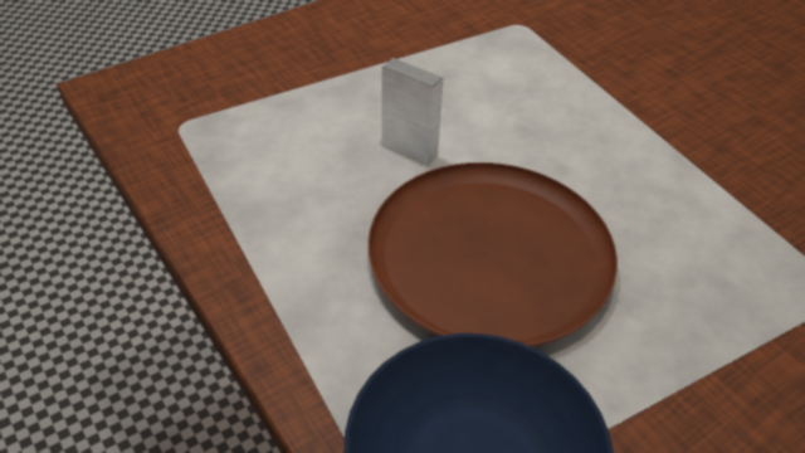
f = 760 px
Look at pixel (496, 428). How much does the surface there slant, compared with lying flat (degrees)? 0
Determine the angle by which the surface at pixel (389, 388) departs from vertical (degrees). 38
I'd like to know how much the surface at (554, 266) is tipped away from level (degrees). 0
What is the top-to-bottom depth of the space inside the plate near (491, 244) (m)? 0.012
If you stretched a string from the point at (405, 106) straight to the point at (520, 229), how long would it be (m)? 0.145
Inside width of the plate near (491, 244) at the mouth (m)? 0.194
